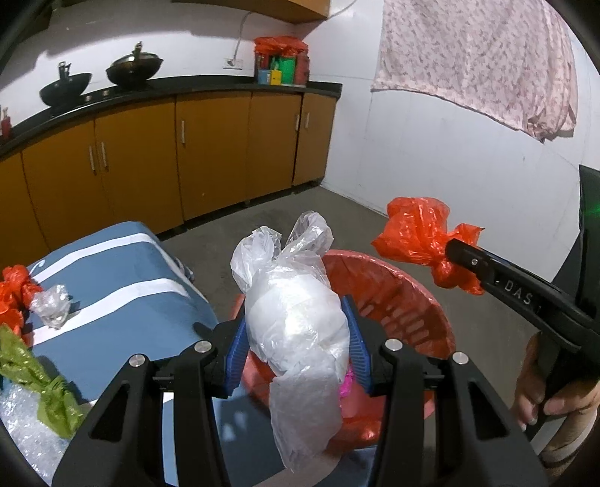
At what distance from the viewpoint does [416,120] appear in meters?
1.152

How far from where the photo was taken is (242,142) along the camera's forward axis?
3.735 ft

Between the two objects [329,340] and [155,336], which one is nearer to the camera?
[329,340]

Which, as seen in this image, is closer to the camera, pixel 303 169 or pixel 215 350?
pixel 215 350

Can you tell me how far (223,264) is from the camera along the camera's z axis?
1.014 meters

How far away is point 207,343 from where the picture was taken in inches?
2.95

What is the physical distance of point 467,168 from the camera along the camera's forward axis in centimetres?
104.6

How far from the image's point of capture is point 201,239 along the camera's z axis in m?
1.137

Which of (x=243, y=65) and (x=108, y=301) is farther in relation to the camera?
(x=243, y=65)

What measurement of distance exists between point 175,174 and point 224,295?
2.012 feet

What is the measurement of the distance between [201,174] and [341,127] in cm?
106.8

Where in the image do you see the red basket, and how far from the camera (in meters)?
(394, 296), 0.342 meters

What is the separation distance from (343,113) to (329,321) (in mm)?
1731

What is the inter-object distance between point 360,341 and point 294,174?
157.7 centimetres

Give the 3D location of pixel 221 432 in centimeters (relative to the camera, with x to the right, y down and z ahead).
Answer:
(-6.3, 15.4, 13.3)

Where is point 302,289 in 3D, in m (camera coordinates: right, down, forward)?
(0.001, 0.020, 0.101)

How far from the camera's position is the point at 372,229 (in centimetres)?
142.0

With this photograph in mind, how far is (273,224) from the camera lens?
1319 millimetres
